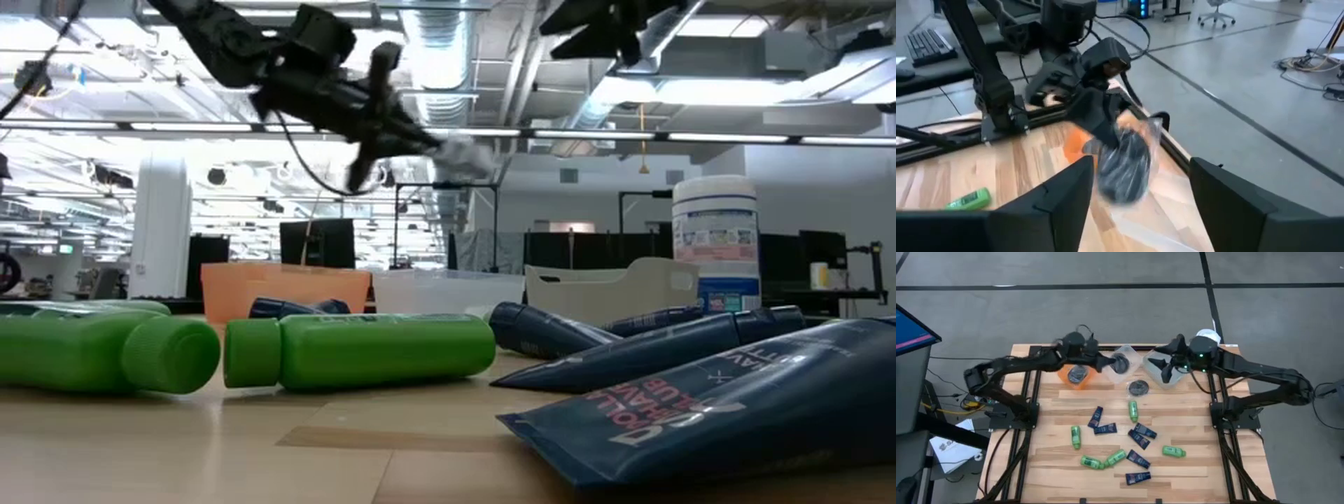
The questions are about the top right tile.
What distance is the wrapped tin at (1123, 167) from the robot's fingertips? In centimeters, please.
18.5
